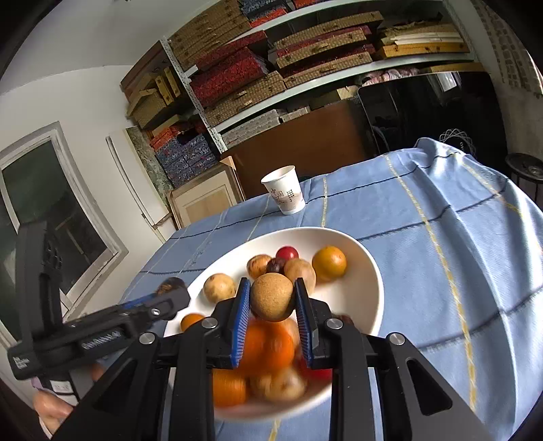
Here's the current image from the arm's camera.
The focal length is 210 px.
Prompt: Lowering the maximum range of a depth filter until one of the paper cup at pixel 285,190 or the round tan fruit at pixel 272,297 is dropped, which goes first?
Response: the paper cup

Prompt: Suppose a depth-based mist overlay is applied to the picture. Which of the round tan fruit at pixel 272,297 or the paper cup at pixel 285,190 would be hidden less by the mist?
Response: the round tan fruit

